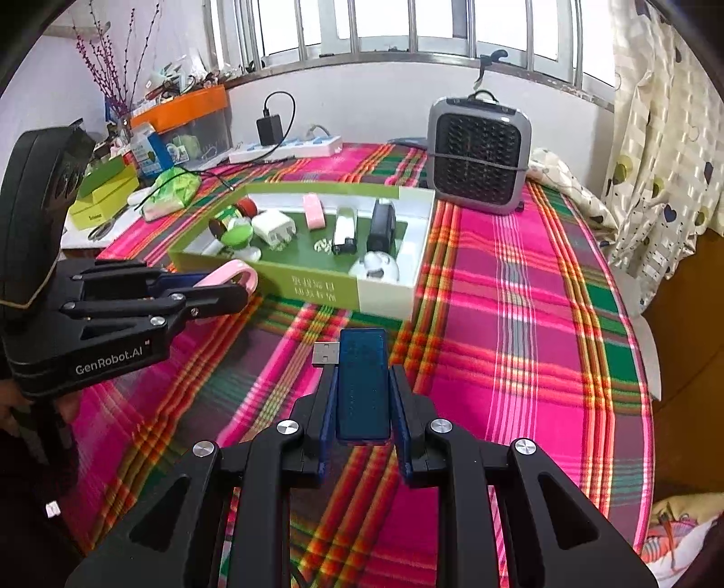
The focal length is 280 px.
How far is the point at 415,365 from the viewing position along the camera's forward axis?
6.69 inches

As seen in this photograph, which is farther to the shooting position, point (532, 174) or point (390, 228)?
point (532, 174)

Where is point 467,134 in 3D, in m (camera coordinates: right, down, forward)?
(0.113, -0.178, 0.237)

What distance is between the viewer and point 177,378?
17.0 cm

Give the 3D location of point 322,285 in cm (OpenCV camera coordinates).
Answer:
(-2.6, -1.2, 19.1)

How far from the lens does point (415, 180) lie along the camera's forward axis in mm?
368

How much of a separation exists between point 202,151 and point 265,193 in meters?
0.486

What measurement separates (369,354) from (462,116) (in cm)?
26.1

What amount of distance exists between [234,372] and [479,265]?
217 mm

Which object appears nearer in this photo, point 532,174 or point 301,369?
point 301,369

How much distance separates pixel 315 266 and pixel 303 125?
59.7 cm

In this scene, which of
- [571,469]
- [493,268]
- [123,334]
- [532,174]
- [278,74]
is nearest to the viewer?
[123,334]

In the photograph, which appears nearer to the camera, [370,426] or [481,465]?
[481,465]

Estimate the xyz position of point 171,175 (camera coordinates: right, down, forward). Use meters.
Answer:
(-0.356, -0.243, 0.396)

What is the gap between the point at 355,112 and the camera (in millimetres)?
575

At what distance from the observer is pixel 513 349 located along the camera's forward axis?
0.170 metres

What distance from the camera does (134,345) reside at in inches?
3.31

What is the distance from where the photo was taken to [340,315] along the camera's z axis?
0.664 feet

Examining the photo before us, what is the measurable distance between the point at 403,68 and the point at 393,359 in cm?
65.1

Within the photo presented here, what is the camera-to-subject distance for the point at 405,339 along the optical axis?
184 millimetres

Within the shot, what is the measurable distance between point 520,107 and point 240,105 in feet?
2.445

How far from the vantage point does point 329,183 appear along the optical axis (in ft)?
0.943

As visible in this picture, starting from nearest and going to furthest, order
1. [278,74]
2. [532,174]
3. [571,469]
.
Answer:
[571,469] < [532,174] < [278,74]
